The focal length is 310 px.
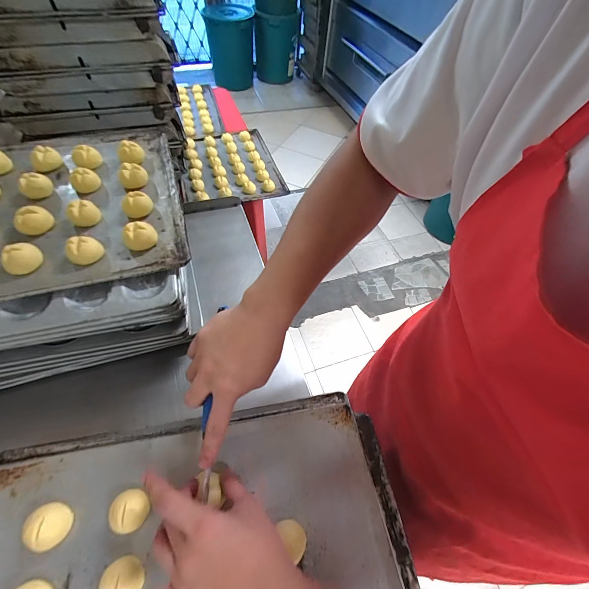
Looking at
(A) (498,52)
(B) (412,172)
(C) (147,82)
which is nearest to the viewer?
(A) (498,52)

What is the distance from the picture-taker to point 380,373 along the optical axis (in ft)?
1.595

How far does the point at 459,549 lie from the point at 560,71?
48.0 cm

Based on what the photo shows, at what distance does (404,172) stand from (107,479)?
473 mm

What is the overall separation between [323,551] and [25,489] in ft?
1.138

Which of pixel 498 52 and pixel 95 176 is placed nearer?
pixel 498 52

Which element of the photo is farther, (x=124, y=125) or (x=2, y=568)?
(x=124, y=125)

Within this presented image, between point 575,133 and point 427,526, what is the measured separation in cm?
46.0

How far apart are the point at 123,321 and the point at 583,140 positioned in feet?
1.421

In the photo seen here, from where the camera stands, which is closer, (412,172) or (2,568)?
(412,172)

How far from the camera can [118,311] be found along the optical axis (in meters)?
0.375

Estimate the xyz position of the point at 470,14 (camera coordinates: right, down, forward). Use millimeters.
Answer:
(116, -185, 206)

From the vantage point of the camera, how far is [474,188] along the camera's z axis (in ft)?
0.767

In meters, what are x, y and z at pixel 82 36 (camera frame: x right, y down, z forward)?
(-0.489, -0.595, 0.720)

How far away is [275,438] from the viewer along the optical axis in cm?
41.0

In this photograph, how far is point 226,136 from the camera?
122.0 centimetres

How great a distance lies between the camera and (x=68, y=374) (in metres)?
0.488

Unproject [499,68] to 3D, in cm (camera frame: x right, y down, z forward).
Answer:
(12.5, -13.8, 19.0)

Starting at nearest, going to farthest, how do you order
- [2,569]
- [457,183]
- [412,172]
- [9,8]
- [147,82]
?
[457,183] → [412,172] → [2,569] → [9,8] → [147,82]

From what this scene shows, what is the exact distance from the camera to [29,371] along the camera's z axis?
449 mm

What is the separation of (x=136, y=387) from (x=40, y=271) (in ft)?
0.710

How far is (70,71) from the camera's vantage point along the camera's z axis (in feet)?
2.483

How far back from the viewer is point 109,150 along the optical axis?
0.551 metres
